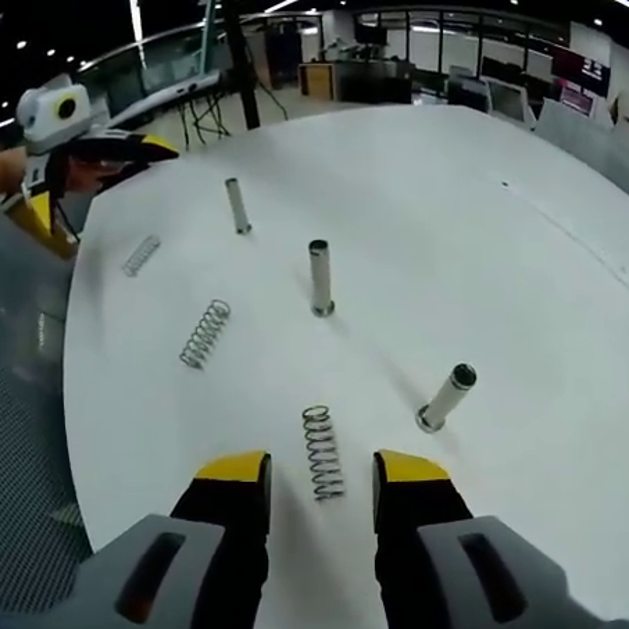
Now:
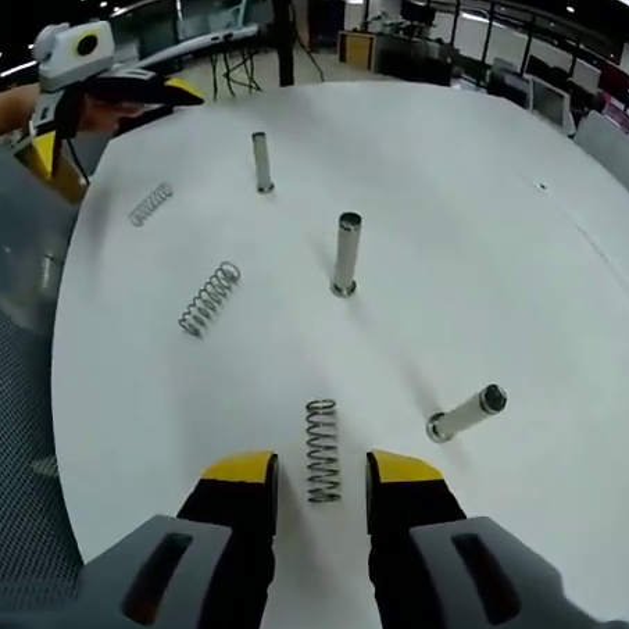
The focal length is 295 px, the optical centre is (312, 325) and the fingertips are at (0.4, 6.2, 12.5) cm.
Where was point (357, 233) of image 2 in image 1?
[326, 258]
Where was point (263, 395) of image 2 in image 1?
[261, 411]
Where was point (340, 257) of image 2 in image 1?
[316, 281]
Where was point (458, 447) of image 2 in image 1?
[449, 434]
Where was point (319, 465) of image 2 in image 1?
[320, 466]
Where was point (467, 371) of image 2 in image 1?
[447, 364]
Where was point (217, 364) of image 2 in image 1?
[216, 392]
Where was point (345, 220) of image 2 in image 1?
[314, 246]
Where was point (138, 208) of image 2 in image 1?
[130, 261]
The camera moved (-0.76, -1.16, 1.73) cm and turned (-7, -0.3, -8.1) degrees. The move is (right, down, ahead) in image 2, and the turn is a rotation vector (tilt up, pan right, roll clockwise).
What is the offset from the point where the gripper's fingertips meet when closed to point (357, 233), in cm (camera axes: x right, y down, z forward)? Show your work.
Same point in image 1: (326, 258)
Lens distortion: too large to triangulate
Estimated depth ≈ 14.4 cm
Right of the camera ≈ 2.3 cm
Down from the camera ≈ -4.7 cm
Offset = (right, down, depth) − fingertips = (2.3, -4.7, 14.4) − (0.4, 6.2, 12.5) = (1.9, -10.9, 1.9) cm
Between the fingers? no
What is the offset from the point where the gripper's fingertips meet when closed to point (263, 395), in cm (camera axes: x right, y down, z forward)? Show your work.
Same point in image 1: (261, 411)
Lens distortion: too large to triangulate
Estimated depth ≈ 15.1 cm
Right of the camera = (x − centre x) × depth / focal length = (263 − 312) × 15.1 / 295 = -2.5 cm
Down from the camera = (y − centre y) × depth / focal length = (395 − 325) × 15.1 / 295 = 3.6 cm
Offset = (right, down, depth) − fingertips = (-2.5, 3.6, 15.1) − (0.4, 6.2, 12.5) = (-2.9, -2.6, 2.6) cm
Between the fingers? no
